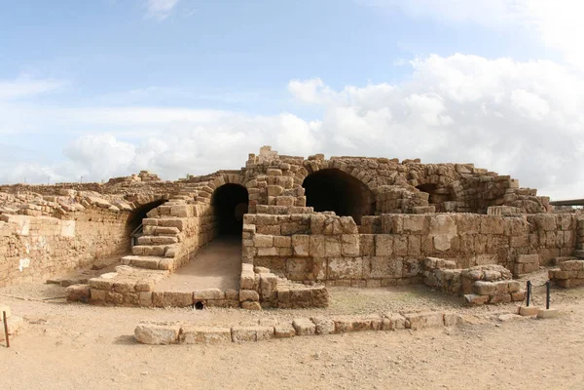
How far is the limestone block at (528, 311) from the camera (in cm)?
662.1
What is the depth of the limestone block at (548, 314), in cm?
657.0
